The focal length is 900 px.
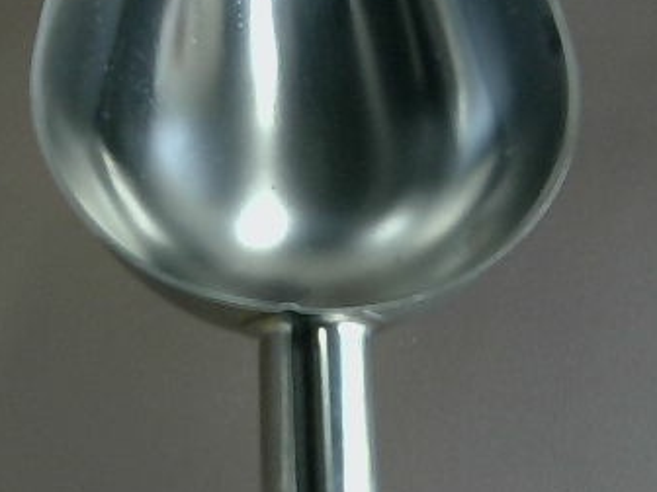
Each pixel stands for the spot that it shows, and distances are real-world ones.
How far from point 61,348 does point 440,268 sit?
0.656 feet

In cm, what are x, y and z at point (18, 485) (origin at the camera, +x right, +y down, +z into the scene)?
(-11.0, 8.6, 31.6)

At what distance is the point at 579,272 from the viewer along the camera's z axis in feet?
1.149

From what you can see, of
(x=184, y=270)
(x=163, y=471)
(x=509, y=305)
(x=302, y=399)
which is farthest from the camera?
(x=509, y=305)

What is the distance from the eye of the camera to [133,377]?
327 millimetres

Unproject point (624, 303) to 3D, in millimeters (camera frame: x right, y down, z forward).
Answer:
(109, 21, 349)

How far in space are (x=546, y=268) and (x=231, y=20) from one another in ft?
0.685

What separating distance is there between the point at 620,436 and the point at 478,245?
0.641 ft

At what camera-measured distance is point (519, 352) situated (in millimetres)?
342

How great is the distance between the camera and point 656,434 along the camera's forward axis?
0.341 meters

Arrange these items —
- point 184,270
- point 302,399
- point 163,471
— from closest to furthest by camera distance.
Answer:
point 302,399 → point 184,270 → point 163,471

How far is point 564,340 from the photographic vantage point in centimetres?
34.5

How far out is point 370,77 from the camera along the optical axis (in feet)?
0.563

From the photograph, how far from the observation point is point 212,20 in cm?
17.4

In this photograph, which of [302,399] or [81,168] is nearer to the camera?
[302,399]

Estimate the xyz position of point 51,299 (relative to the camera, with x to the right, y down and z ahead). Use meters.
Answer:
(-0.103, 0.020, 0.330)

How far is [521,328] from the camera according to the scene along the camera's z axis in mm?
344

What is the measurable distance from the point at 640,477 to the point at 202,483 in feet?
0.513

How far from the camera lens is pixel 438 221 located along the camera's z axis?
0.170 meters

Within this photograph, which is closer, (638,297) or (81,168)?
(81,168)

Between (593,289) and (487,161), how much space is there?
189 millimetres

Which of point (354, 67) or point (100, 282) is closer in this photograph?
point (354, 67)

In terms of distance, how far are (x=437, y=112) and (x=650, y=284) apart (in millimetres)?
208
